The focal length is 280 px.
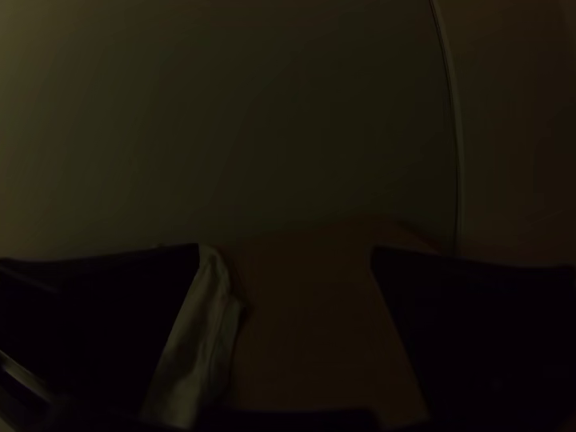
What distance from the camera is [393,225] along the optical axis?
1.654 ft

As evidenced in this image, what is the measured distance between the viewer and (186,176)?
553 millimetres

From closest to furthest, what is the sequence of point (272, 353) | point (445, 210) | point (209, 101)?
point (272, 353), point (209, 101), point (445, 210)

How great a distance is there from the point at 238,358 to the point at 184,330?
8.0cm

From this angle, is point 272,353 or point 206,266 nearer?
point 272,353

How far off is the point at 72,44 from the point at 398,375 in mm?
870

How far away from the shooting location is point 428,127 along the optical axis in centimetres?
59.0

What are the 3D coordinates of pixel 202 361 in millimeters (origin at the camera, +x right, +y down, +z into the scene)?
(-86, 151, 244)

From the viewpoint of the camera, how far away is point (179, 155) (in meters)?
0.540

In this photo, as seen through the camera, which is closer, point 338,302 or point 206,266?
point 338,302

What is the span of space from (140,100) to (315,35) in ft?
1.348

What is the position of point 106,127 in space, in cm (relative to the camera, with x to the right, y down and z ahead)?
(-41.1, -18.7, 50.0)

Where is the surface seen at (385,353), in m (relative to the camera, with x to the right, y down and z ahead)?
(0.091, 0.133, 0.227)

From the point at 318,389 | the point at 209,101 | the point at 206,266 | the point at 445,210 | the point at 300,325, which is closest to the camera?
the point at 318,389

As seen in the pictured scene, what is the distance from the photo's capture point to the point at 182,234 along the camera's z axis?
0.587 metres

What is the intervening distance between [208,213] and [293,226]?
188 mm

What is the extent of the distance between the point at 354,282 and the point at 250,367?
7.05 inches

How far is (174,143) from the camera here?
1.744 ft

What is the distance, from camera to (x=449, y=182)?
2.093ft

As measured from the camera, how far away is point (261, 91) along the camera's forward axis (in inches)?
20.65

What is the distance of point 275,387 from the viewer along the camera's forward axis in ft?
0.690

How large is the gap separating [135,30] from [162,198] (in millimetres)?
396

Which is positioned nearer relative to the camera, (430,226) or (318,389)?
(318,389)
